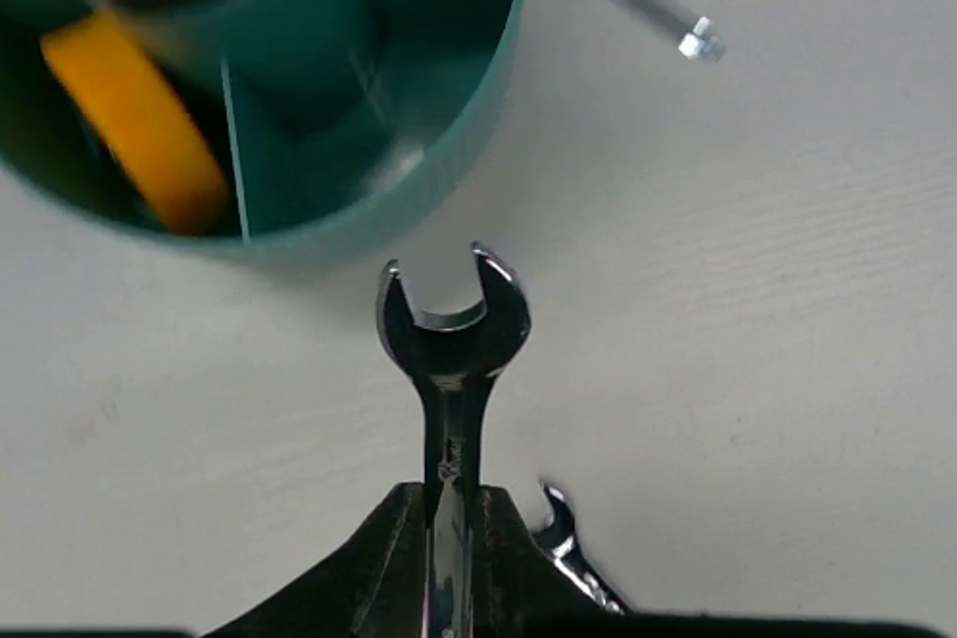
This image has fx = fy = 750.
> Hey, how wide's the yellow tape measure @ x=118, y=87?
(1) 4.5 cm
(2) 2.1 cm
2
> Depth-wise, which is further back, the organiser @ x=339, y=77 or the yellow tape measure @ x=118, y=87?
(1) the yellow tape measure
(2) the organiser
2
